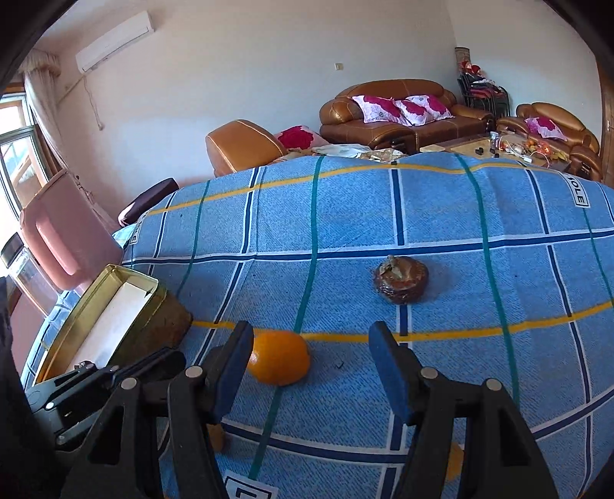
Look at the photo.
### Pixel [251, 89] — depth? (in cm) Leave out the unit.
177.8

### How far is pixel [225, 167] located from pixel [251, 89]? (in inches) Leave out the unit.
54.2

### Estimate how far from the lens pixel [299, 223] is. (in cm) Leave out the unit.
22.1

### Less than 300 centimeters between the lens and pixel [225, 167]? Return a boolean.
true

